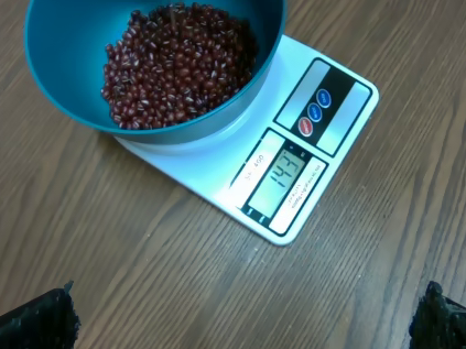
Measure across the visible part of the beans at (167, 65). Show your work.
Real size ≈ 11.9 cm
Endpoints: (104, 79), (256, 47)
Apparent size = √((256 − 104)² + (79 − 47)²) = 155 px
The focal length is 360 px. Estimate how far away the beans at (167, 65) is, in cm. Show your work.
Distance from the camera = focal length × real size ÷ apparent size = 360 × 11.9 ÷ 155 = 27.6 cm
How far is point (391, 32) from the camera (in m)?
0.318
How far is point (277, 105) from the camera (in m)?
0.285
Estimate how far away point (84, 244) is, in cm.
29.4
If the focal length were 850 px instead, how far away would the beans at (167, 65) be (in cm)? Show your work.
Distance from the camera = focal length × real size ÷ apparent size = 850 × 11.9 ÷ 155 = 65.3 cm
